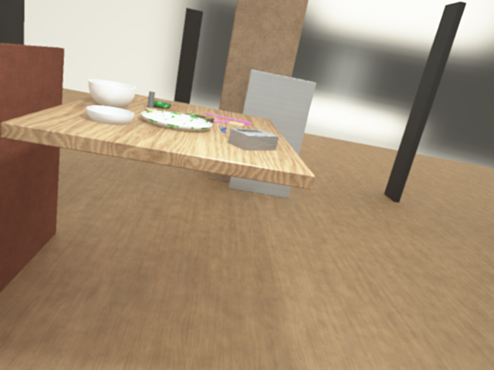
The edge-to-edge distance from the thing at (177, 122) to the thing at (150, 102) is 123 mm.
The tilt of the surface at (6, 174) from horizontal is 90 deg.
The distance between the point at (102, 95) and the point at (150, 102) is 165 mm.
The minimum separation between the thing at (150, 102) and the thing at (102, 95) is 51 mm.
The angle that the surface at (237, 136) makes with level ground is 89 deg.
